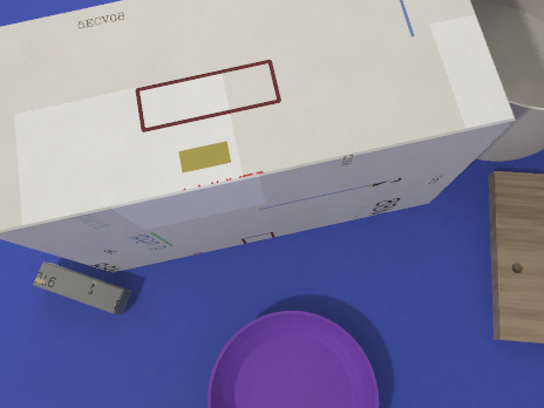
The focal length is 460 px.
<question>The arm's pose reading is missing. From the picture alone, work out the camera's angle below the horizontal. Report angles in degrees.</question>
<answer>75</answer>
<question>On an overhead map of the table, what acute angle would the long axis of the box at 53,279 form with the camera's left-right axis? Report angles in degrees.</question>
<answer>18</answer>
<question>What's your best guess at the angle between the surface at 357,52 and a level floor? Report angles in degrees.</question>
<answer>0</answer>
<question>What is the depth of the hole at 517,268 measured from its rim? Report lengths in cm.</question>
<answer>0.4</answer>
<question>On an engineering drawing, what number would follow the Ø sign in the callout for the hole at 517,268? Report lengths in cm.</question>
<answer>0.6</answer>
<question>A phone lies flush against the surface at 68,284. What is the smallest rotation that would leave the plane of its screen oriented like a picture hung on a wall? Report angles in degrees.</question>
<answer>90</answer>
